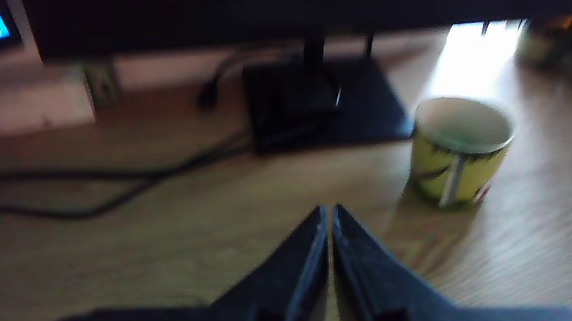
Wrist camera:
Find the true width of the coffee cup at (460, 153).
0.073 meters
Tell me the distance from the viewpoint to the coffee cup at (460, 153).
0.365 meters
